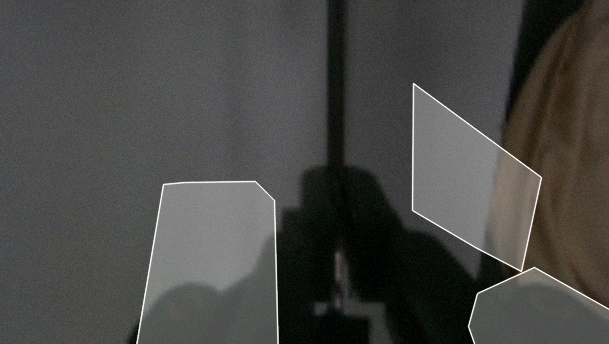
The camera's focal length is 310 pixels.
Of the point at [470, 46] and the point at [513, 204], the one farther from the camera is the point at [513, 204].
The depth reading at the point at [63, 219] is fifteen centimetres.
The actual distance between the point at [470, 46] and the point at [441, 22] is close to two centimetres.
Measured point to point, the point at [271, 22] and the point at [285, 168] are eight centimetres apart.
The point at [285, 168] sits sixteen centimetres from the camera.
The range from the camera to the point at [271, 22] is sixteen centimetres.
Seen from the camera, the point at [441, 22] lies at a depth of seventeen centimetres.
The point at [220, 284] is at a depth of sixteen centimetres.
